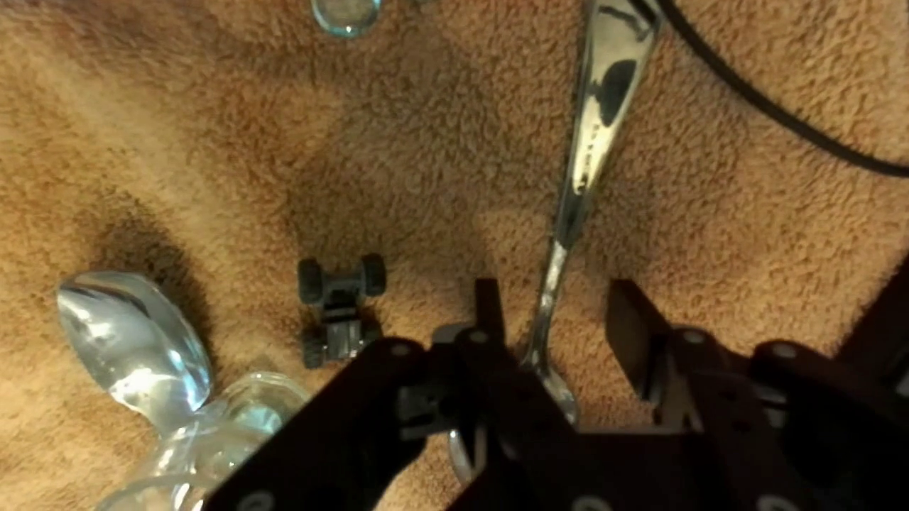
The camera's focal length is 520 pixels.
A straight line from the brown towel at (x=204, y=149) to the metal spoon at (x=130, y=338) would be 6.0 centimeters long.
